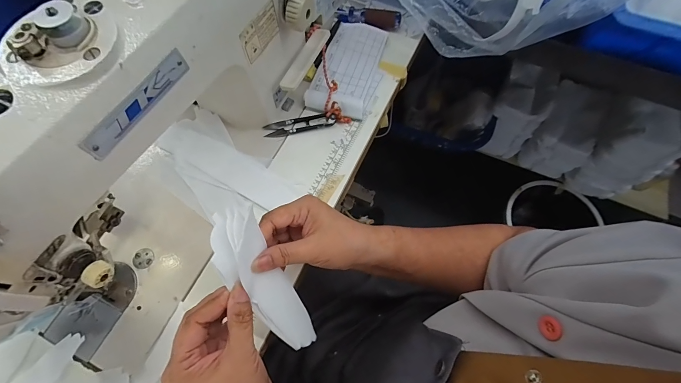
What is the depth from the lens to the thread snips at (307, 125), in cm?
45.3
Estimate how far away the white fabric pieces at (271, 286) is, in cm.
30.0
